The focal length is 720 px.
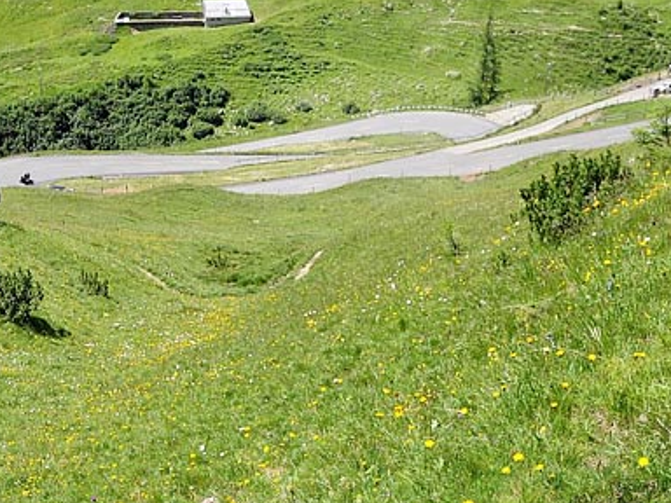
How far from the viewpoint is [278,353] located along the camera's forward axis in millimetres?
15713

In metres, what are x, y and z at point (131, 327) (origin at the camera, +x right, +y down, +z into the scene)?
(-8.30, 3.09, 28.49)

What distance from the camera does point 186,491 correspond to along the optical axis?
10.2m

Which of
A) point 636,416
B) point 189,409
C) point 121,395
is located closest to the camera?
point 636,416

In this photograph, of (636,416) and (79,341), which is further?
(79,341)

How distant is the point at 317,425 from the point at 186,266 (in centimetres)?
2946

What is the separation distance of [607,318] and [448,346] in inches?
121

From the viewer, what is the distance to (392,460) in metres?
7.68

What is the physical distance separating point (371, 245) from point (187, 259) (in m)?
13.8

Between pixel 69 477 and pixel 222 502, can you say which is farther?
pixel 69 477

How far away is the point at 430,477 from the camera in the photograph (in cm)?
675

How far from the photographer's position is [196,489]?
33.3ft

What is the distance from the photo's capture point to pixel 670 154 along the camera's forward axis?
16.1 meters

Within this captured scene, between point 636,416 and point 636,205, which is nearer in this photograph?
point 636,416

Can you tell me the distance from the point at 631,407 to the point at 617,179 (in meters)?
10.00

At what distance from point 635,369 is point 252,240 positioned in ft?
129

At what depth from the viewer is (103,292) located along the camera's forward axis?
105 ft

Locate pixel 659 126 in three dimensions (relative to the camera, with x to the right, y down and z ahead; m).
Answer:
(8.20, -3.15, 19.72)

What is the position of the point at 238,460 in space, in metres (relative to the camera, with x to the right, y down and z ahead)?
(-1.47, 3.14, 10.58)

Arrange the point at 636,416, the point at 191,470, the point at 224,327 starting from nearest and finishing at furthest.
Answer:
the point at 636,416 → the point at 191,470 → the point at 224,327

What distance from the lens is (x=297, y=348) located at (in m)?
15.4

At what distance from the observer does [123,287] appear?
33584 mm

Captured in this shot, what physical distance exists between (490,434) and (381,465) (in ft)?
4.14
